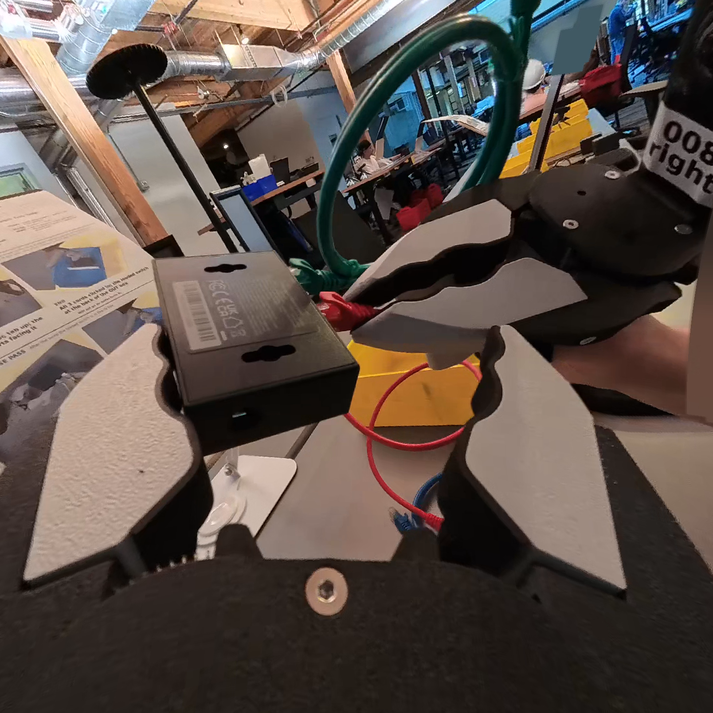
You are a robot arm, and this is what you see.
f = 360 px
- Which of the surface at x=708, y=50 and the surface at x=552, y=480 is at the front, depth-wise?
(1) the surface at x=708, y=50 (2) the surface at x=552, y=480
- 2
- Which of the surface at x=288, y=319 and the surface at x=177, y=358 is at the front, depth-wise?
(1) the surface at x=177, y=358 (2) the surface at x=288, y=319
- 1
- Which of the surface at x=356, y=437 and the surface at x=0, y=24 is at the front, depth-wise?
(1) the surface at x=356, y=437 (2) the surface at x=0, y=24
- 1
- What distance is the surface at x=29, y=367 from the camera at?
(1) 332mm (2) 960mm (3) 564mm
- 1
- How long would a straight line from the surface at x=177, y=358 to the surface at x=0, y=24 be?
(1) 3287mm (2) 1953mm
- 1
